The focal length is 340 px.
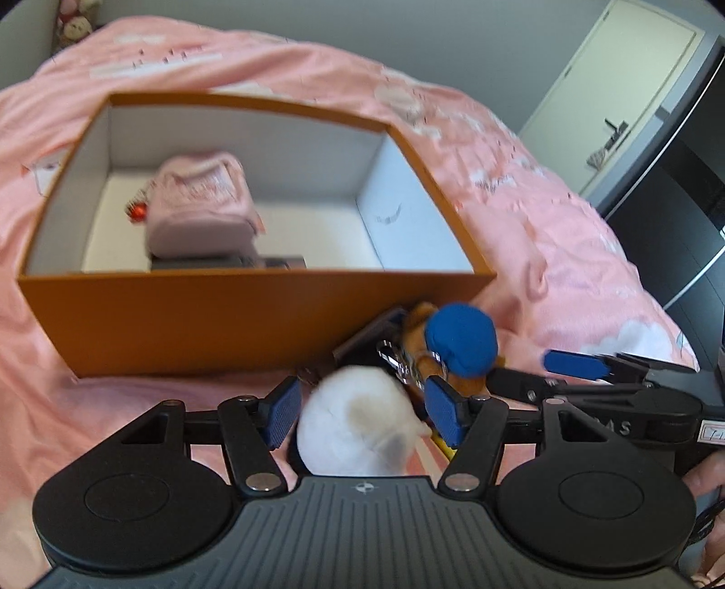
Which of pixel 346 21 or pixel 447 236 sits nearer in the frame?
pixel 447 236

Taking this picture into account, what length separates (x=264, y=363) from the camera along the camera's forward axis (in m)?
0.227

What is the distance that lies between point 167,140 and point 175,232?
0.395 ft

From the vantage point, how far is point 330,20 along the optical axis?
1.401 metres

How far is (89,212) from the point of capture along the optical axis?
0.200m

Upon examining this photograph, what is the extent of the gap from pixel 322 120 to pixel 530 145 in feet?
8.380

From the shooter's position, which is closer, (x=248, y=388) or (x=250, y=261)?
(x=248, y=388)

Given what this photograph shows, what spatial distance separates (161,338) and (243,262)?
11.2 centimetres

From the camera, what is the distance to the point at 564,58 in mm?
1704

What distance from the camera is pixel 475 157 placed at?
763mm

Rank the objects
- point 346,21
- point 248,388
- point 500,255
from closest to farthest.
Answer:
point 248,388 < point 500,255 < point 346,21

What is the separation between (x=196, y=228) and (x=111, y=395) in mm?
133

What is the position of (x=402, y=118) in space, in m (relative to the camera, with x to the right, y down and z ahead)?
(0.080, -0.381, 0.622)

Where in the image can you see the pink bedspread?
[567,254]

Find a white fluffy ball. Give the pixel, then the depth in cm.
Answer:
(358, 422), 18.6 cm

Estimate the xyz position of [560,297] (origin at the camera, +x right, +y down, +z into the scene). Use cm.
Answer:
(23.2, -0.6, 35.1)

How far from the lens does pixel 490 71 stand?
1817 mm

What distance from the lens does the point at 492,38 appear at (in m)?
1.601

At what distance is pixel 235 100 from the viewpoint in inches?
9.92
